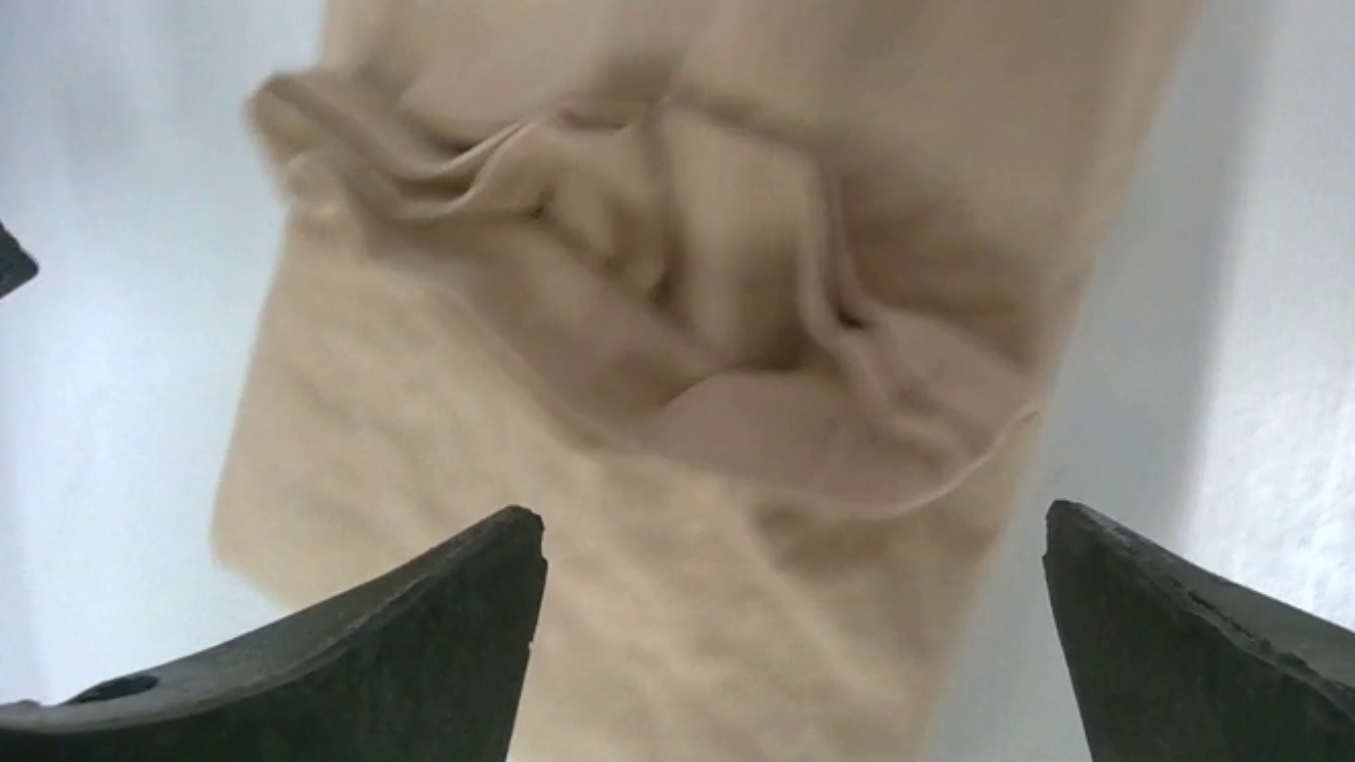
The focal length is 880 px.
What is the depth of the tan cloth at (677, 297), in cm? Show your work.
Real span ≈ 21.7 cm
Edges: (262, 142), (1031, 430)
Apparent span = sqrt((1031 - 262)^2 + (430 - 142)^2) = 821 px
Distance from the camera = focal length * real span / apparent span = 880 * 21.7 / 821 = 23.3 cm
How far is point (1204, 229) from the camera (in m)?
0.192
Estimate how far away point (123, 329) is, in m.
0.336
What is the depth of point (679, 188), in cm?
22.3
